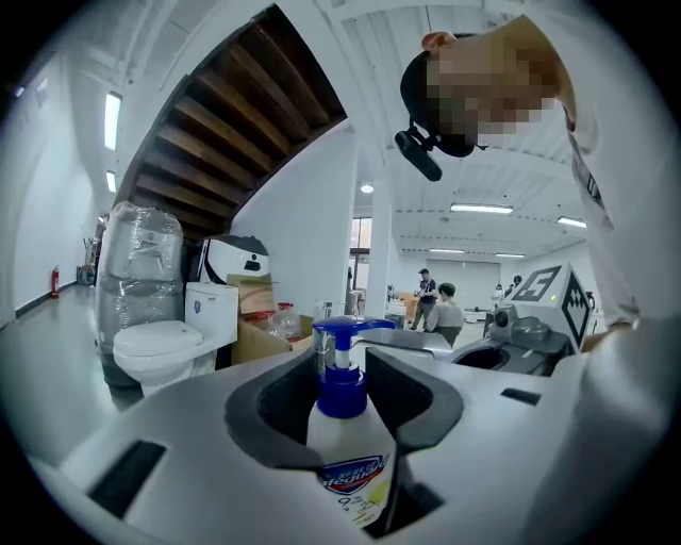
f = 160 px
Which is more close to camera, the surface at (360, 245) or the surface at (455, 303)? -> the surface at (455, 303)
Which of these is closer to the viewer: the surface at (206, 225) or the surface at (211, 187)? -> the surface at (211, 187)
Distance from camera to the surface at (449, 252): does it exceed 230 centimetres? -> yes
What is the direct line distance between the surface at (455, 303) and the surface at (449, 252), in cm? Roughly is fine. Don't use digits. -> three hundred eighty-six centimetres
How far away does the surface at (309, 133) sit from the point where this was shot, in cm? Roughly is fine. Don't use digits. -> one hundred thirty-seven centimetres
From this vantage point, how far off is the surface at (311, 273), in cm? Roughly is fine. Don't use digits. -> one hundred thirty-five centimetres
